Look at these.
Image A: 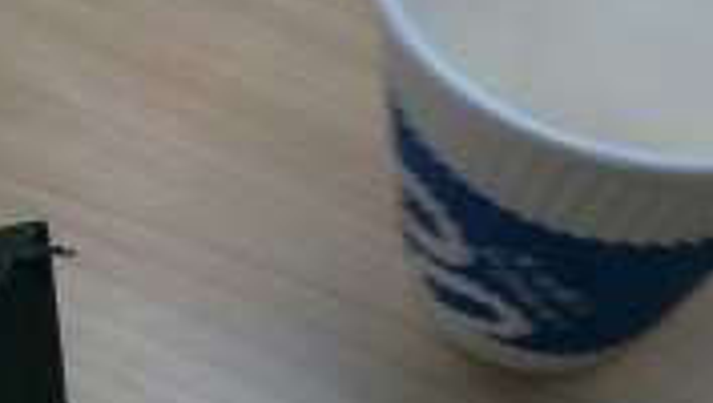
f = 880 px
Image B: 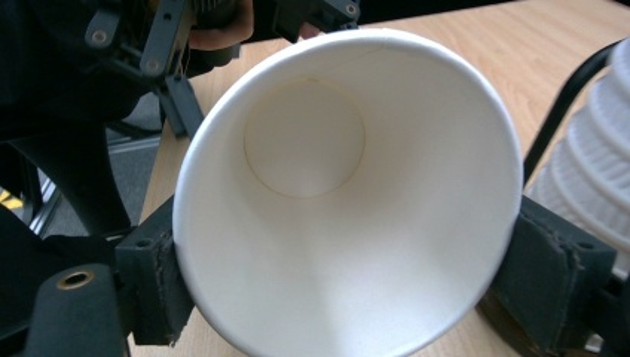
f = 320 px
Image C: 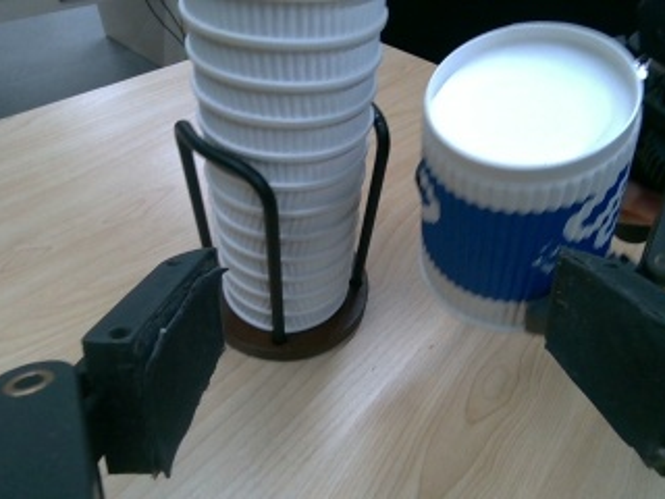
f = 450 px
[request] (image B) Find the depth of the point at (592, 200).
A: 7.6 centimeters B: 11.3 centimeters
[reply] B
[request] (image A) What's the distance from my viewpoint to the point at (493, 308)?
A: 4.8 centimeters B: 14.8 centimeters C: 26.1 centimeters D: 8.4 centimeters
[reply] B
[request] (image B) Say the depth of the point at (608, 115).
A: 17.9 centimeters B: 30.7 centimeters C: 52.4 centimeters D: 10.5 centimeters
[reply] D
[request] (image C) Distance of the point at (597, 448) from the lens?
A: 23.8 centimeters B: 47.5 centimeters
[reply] A
